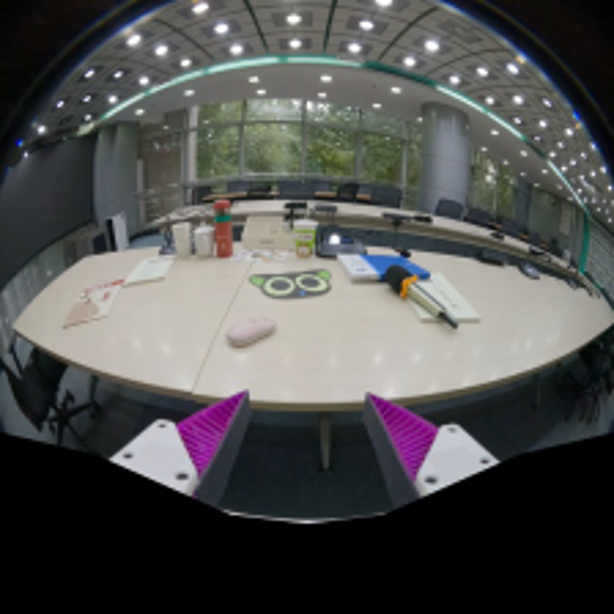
1. How far is the point at (357,209) from where the picture was taken (mm)?
Approx. 2198 millimetres
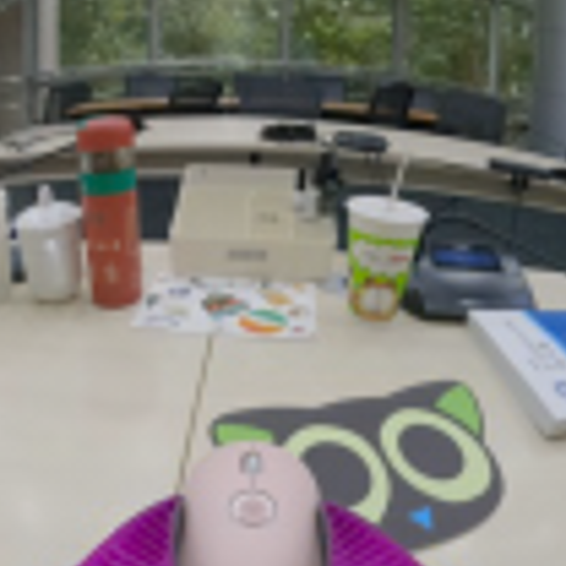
2. How far is the point at (100,378) from where the picture was taken (mm)?
Approx. 427 millimetres
